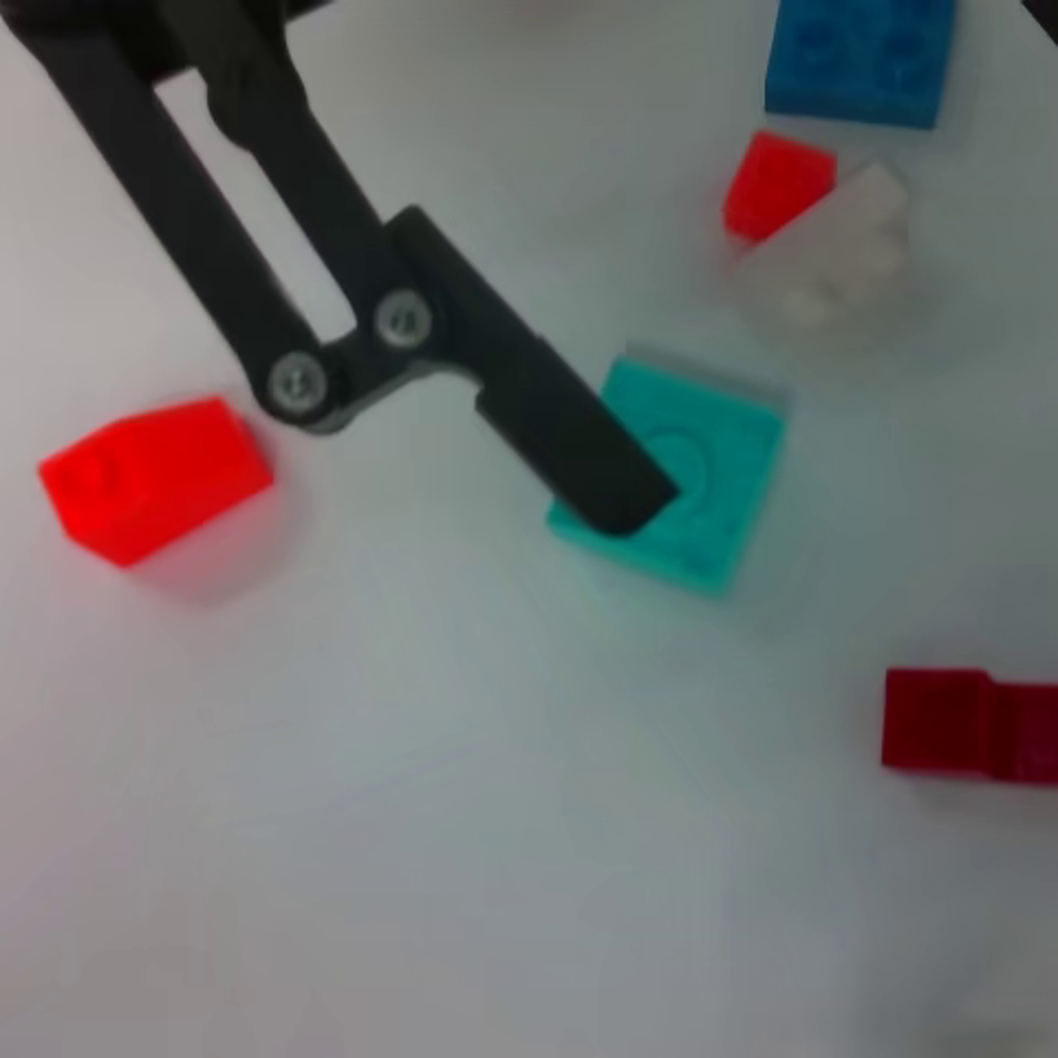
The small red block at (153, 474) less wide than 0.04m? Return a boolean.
true

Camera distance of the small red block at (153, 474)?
0.227m

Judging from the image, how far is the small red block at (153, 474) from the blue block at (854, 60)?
0.142m

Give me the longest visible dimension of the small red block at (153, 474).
0.033m

